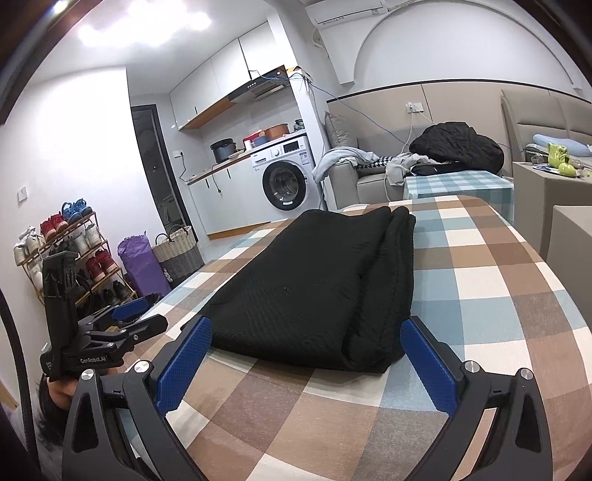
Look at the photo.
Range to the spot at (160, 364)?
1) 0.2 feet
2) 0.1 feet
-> 1
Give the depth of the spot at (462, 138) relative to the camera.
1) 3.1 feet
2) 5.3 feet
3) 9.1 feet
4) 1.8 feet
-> 2
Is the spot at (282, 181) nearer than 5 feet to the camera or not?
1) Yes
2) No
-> 2
